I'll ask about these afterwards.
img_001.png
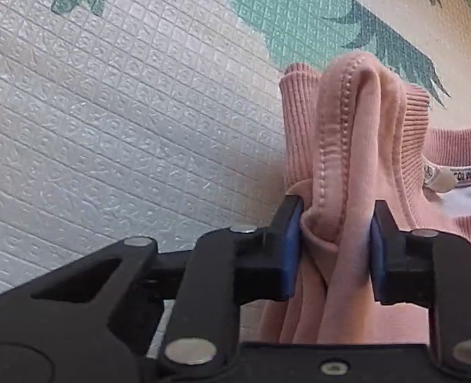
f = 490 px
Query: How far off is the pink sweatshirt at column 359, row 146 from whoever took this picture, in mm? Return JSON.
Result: {"result_mm": 158}
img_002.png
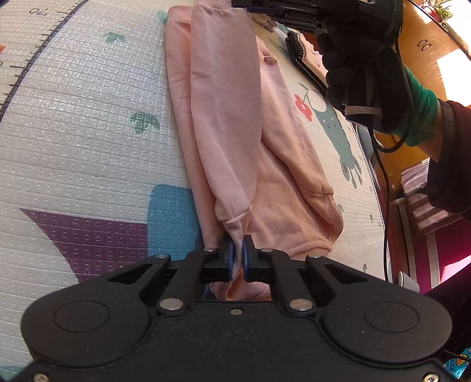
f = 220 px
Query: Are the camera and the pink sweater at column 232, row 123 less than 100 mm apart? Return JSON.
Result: {"result": false}
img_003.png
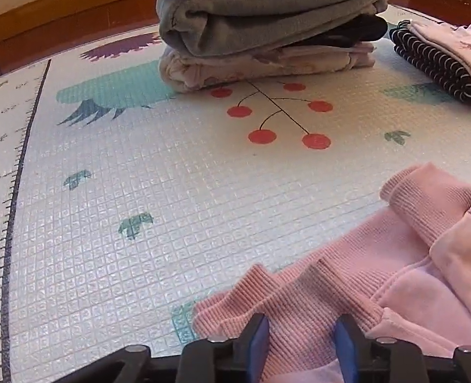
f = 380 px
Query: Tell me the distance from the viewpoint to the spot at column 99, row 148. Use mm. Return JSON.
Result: {"result_mm": 328}
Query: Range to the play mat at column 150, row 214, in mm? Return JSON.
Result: {"result_mm": 250}
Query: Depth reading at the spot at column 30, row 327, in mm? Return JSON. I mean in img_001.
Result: {"result_mm": 69}
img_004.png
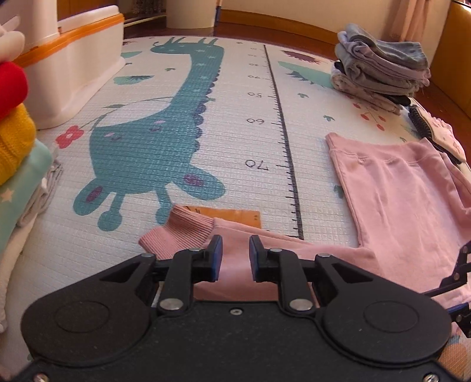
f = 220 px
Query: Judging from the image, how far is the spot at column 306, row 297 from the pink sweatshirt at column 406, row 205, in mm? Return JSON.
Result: {"result_mm": 255}
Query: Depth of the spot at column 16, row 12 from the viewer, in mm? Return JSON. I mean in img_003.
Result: {"result_mm": 1031}
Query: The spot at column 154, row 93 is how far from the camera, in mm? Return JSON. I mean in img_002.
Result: {"result_mm": 172}
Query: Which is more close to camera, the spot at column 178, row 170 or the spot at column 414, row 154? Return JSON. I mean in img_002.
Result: {"result": "spot at column 178, row 170"}
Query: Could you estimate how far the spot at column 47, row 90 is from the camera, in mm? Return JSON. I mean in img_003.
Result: {"result_mm": 483}
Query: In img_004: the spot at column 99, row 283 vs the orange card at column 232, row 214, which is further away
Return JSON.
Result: {"result": "orange card at column 232, row 214"}
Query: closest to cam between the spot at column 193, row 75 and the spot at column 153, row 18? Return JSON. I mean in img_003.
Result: {"result": "spot at column 193, row 75"}
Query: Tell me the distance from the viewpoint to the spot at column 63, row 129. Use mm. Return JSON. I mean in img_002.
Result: {"result_mm": 110}
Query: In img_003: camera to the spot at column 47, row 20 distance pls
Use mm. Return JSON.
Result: {"result_mm": 1090}
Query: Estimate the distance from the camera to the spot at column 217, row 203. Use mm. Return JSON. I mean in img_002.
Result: {"result_mm": 148}
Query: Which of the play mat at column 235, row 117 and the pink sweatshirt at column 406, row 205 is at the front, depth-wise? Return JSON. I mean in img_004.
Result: {"result": "pink sweatshirt"}
